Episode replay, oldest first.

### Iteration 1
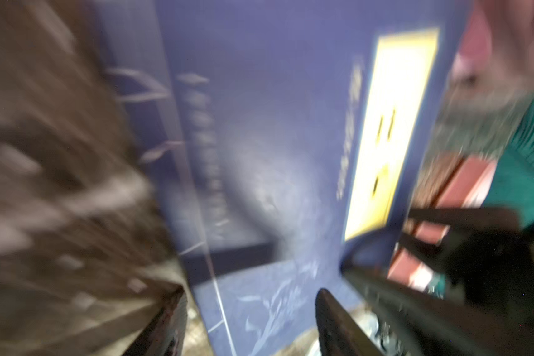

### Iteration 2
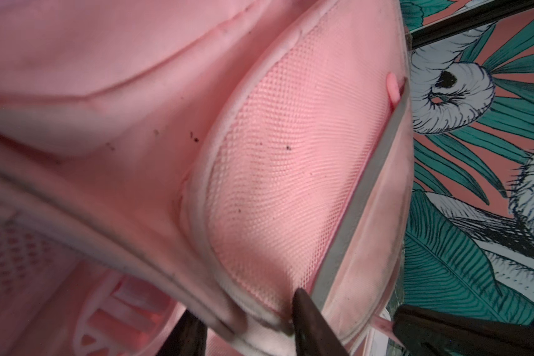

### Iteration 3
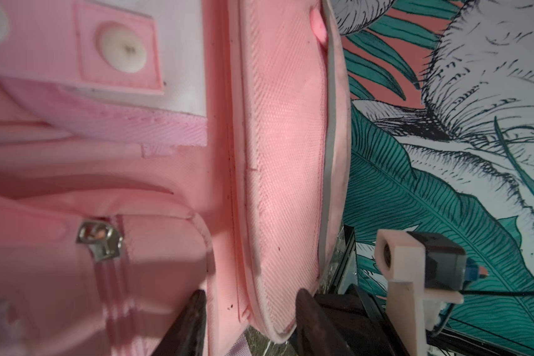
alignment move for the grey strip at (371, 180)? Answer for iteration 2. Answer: right by 79 mm; up by 28 mm
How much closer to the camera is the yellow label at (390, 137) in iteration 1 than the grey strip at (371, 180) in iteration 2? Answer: 31 mm
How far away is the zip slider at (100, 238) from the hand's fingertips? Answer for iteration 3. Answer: approx. 64 mm
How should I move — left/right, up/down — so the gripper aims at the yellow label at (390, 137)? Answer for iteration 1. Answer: right by 71 mm; up by 59 mm
